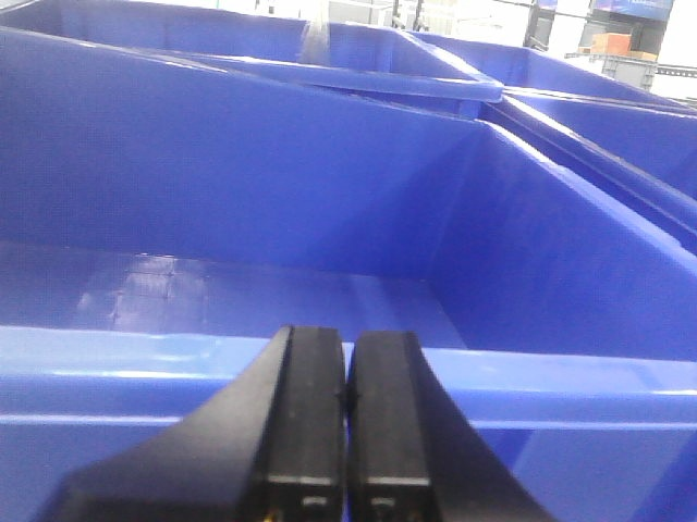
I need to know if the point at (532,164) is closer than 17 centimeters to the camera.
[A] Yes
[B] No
[B] No
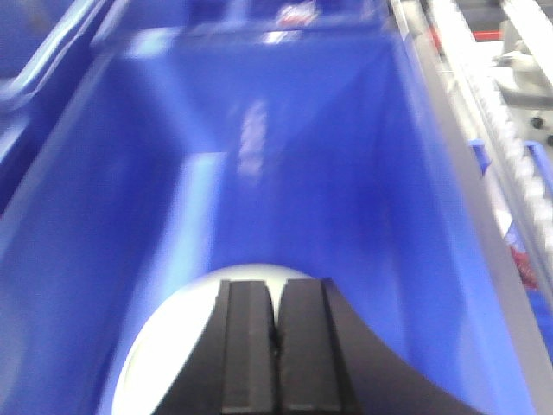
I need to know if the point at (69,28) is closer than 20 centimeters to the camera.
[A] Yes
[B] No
[B] No
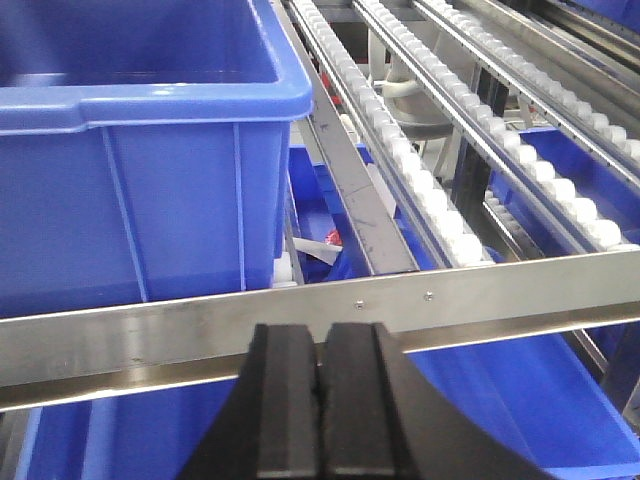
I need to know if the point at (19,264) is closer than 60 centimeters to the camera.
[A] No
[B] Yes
[B] Yes
